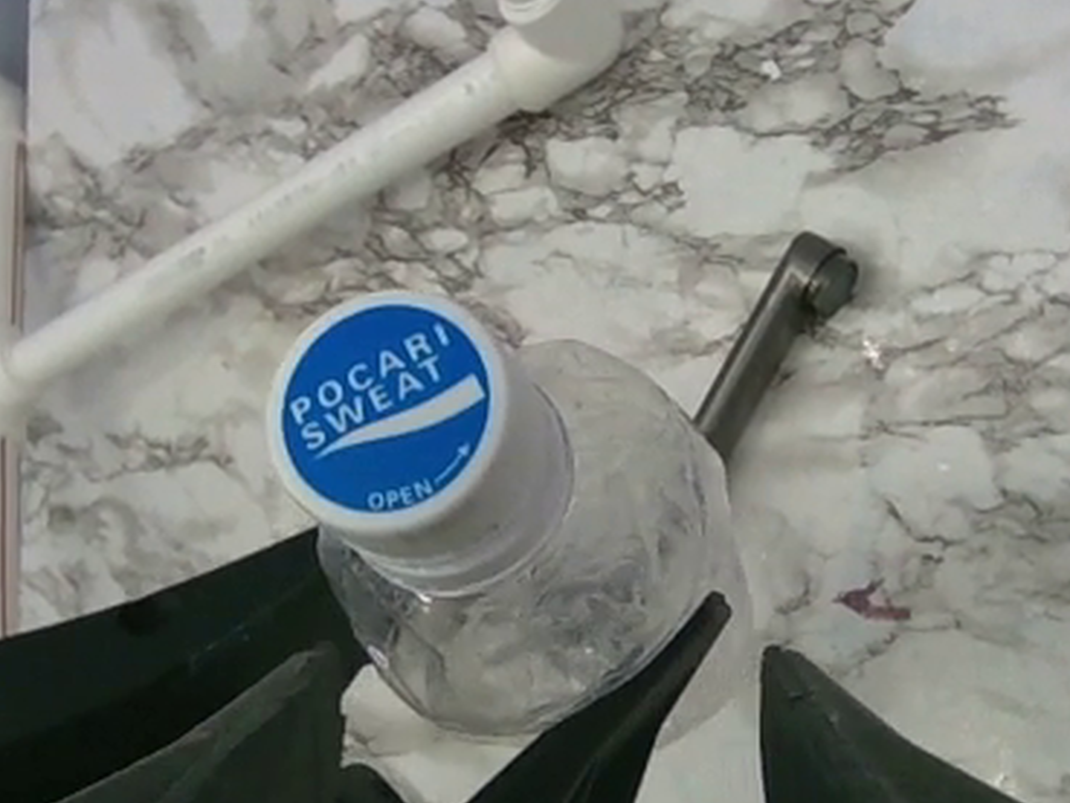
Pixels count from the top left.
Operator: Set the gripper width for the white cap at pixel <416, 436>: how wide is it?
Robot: About 3.8 centimeters across.
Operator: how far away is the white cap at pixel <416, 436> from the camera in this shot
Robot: Roughly 12.6 centimeters from the viewpoint.
